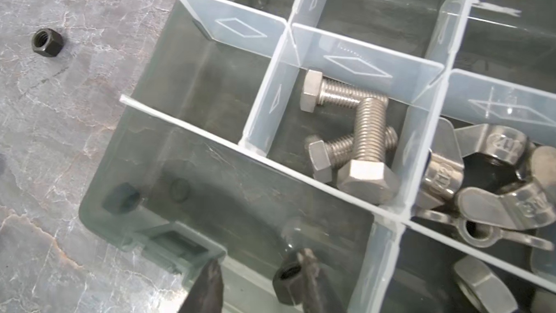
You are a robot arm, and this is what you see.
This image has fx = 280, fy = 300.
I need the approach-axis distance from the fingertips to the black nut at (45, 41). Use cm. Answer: 19 cm
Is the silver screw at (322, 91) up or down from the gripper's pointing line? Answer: Up
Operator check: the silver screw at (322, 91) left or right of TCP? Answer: Right
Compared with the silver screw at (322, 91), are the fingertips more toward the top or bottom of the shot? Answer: Bottom
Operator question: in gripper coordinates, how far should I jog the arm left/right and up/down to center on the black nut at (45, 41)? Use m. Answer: 0.19 m left, 0.03 m up
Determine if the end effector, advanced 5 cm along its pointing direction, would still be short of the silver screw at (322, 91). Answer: Yes
